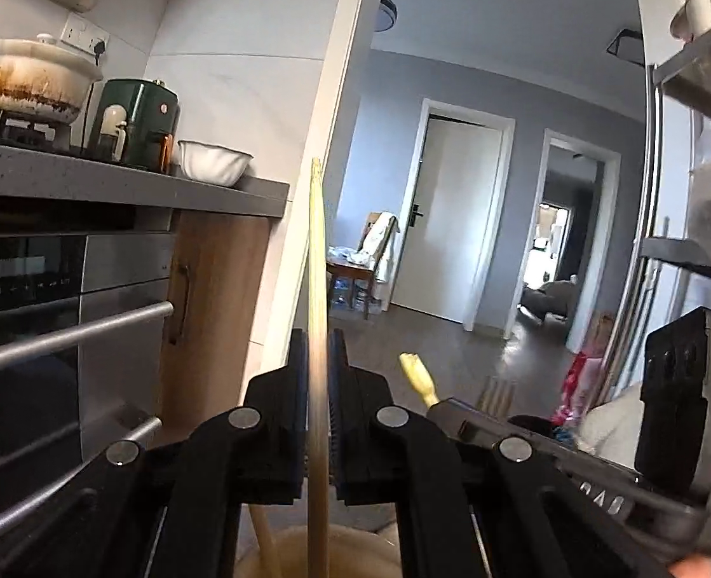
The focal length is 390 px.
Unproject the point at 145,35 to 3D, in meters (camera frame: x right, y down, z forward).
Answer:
(-0.657, -0.799, 0.917)

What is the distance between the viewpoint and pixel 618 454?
0.474m

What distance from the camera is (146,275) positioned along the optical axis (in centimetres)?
52.0

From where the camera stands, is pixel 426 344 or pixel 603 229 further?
pixel 603 229

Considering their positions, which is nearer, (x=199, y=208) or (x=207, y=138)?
(x=199, y=208)

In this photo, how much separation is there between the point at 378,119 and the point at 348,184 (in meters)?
0.696

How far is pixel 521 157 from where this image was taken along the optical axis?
3350 mm

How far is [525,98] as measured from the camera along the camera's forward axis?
10.671 feet

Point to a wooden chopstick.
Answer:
[318, 315]

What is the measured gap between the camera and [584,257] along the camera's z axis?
12.352 ft

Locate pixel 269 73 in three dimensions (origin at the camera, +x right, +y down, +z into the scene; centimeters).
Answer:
(-22.9, -58.9, 93.9)

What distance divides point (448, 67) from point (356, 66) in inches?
114.13

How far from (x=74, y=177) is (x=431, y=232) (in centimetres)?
360.1

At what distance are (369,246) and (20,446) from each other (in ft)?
9.951

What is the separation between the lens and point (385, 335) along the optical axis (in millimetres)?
2873

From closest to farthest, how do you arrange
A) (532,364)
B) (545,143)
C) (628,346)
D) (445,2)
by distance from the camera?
1. (628,346)
2. (445,2)
3. (532,364)
4. (545,143)

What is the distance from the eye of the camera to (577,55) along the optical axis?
250.9cm

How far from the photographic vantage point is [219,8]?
925 mm
